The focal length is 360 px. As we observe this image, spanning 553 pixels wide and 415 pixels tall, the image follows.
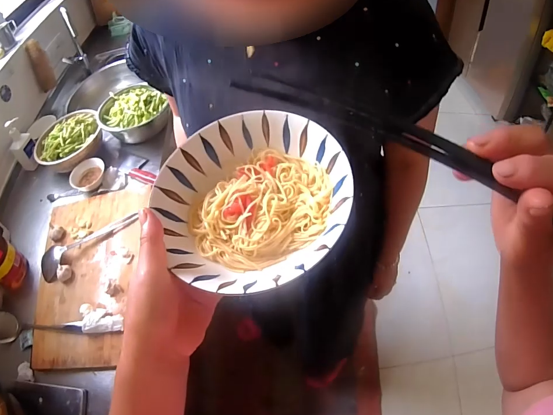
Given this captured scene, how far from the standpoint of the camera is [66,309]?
741 millimetres

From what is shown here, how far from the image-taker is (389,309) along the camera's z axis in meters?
1.548

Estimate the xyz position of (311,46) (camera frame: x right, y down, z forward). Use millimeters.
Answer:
(42, -179, 369)

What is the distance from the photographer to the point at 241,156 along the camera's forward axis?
0.361m

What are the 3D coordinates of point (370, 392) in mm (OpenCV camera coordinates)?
(402, 738, 1281)

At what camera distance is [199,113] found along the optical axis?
1.488 feet

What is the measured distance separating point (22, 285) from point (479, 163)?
3.418 feet

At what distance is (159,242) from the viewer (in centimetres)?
27.6

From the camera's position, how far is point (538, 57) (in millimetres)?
1857

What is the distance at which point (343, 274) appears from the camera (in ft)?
2.127

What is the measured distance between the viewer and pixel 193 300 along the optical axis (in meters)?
0.304

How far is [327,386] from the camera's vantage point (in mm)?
1228

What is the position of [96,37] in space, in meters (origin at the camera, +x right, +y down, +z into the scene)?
(-0.968, -0.977, 1.657)
